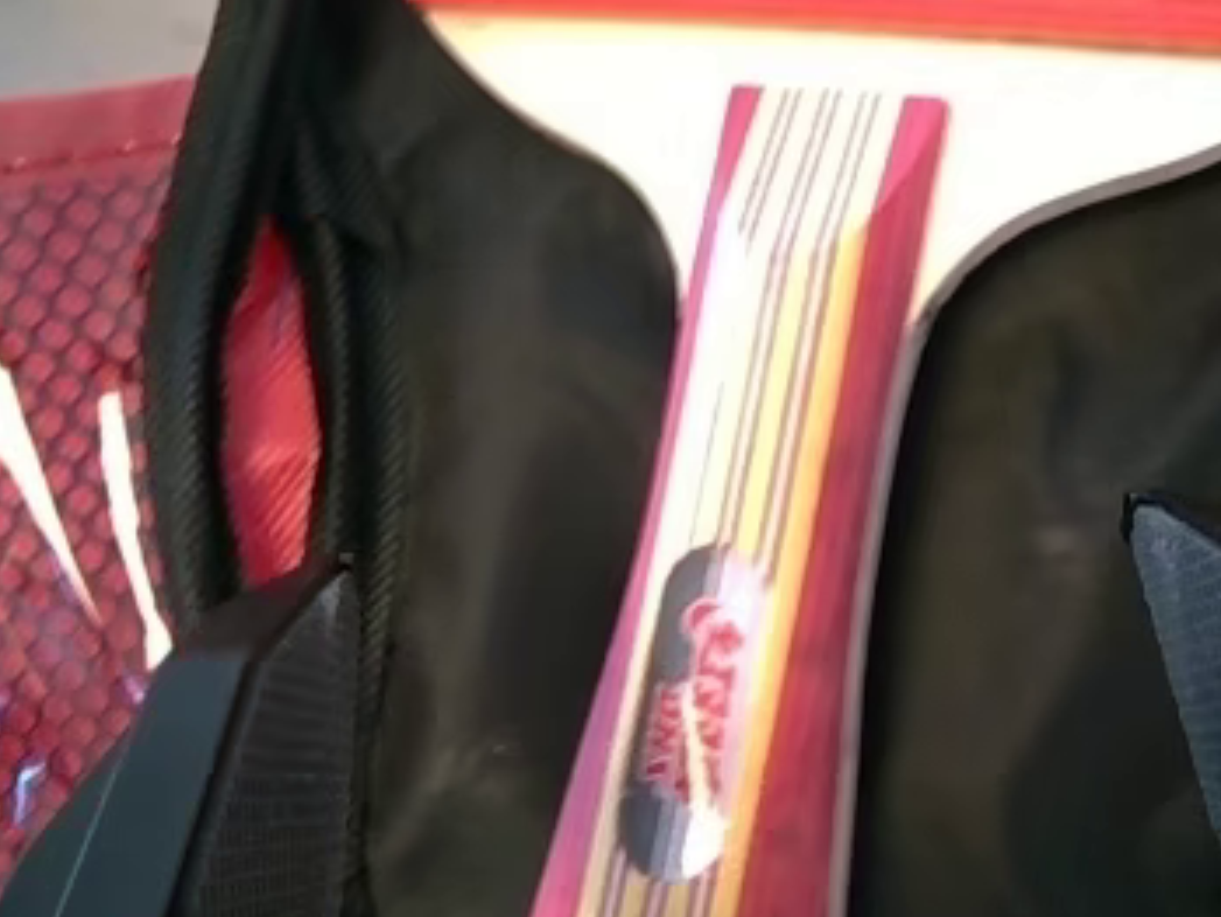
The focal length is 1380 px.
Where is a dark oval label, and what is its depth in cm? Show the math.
Location: (676, 806)
Edge pixels: (663, 876), (724, 552)
Size in pixels = √((724 − 663)² + (876 − 552)²) = 330 px
Actual size ≈ 3.6 cm
Depth = focal length × actual size ÷ size in pixels = 1380 × 3.6 ÷ 330 = 15.1 cm
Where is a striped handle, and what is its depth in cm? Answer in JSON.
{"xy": [690, 887], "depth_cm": 15.1}
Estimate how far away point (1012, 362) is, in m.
0.167
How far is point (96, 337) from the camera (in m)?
0.173
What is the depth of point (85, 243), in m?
0.174
